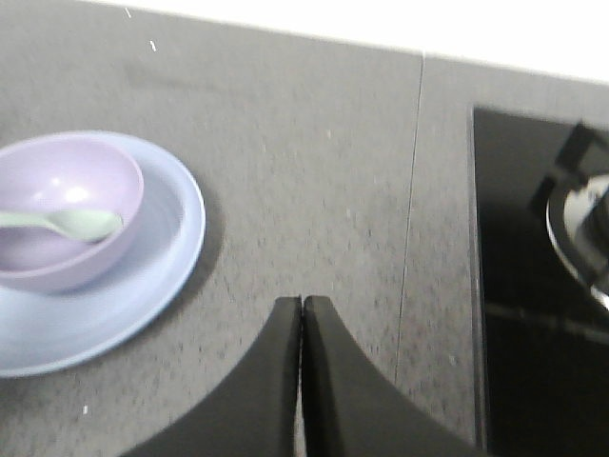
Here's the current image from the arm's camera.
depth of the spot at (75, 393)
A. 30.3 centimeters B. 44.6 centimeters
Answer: A
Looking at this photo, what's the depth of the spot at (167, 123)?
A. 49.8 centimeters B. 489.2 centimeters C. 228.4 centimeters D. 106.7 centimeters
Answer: A
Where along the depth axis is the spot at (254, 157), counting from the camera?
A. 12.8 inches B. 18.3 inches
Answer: B
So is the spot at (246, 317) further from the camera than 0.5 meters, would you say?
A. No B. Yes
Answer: A
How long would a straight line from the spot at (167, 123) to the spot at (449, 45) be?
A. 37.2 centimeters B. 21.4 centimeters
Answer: A
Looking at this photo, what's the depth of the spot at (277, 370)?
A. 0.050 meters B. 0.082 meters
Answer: B
